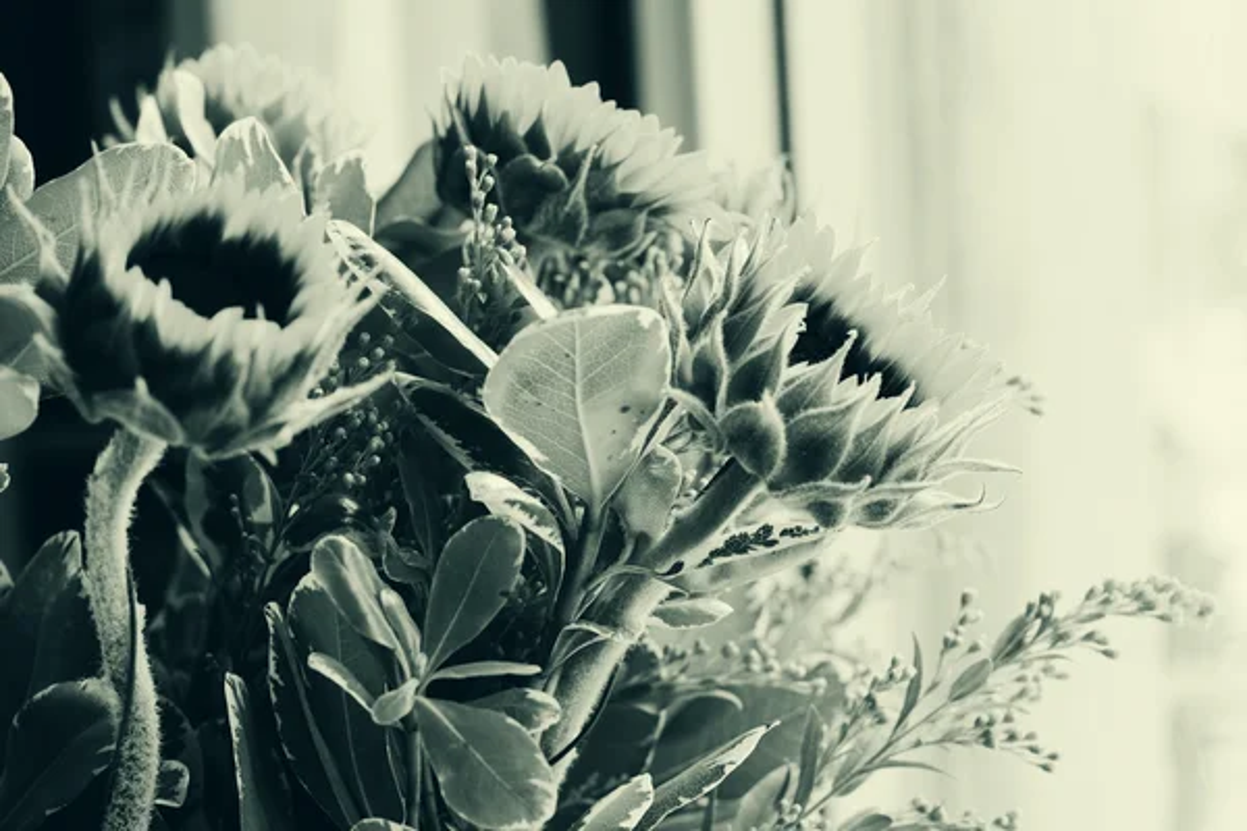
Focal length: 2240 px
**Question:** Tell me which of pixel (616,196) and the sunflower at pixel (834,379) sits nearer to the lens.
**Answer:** The sunflower at pixel (834,379), I think.

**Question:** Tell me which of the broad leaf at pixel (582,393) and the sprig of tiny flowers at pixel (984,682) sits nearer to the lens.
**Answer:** The broad leaf, I think.

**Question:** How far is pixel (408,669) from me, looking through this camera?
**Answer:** Approximately 25.5 in.

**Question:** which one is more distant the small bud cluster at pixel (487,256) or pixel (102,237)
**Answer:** My answer is the small bud cluster at pixel (487,256).

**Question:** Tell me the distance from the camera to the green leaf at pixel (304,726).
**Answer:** Close to 27.0 in.

